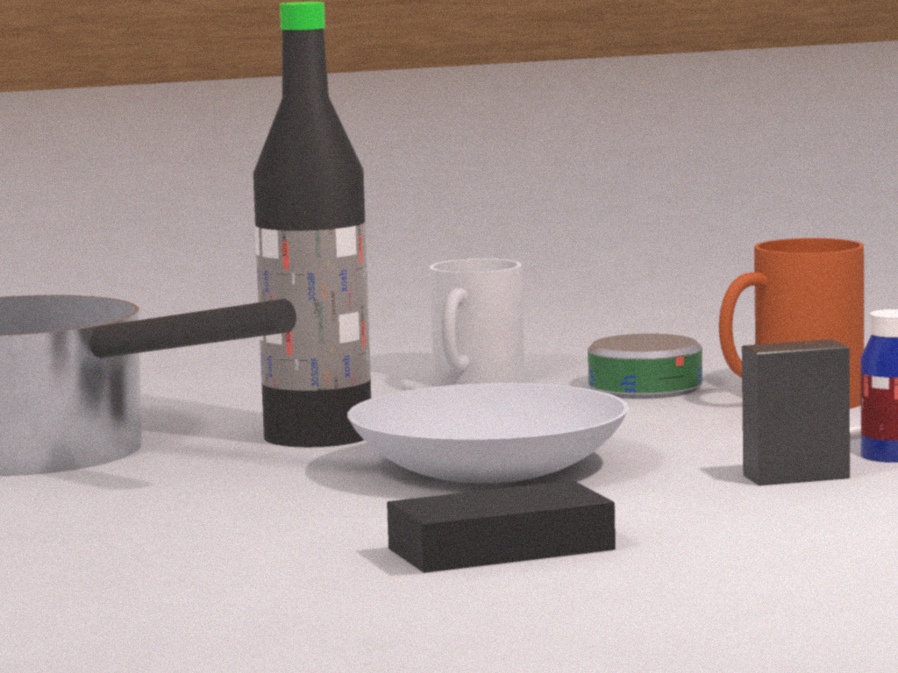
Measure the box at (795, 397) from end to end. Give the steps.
Actual size ≈ 8.9 cm
Endpoints: (795, 342), (795, 482)
Size in the image = 482 - 342 = 140 px
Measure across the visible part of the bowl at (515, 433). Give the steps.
Actual size ≈ 16.3 cm
Endpoints: (359, 433), (613, 433)
Size in the image = 613 - 359 = 254 px
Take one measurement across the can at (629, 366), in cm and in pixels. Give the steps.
Actual size ≈ 8.4 cm
Endpoints: (587, 366), (702, 366)
Size in the image = 702 - 587 = 115 px
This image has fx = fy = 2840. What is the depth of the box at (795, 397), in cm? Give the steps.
Distance from the camera = focal length * actual size / size in the image = 2840 * 8.9 / 140 = 180.5 cm
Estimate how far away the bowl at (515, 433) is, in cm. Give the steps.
Distance from the camera = focal length * actual size / size in the image = 2840 * 16.3 / 254 = 182.3 cm
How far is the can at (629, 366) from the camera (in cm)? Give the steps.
Distance from the camera = focal length * actual size / size in the image = 2840 * 8.4 / 115 = 207.4 cm
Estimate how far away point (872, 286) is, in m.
2.562
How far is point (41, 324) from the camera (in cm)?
203.5
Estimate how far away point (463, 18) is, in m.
5.149
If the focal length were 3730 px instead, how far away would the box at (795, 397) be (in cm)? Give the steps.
Distance from the camera = focal length * actual size / size in the image = 3730 * 8.9 / 140 = 237.1 cm
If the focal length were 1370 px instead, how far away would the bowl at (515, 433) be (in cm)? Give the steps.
Distance from the camera = focal length * actual size / size in the image = 1370 * 16.3 / 254 = 87.9 cm
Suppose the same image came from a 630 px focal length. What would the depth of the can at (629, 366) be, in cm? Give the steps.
Distance from the camera = focal length * actual size / size in the image = 630 * 8.4 / 115 = 46.0 cm
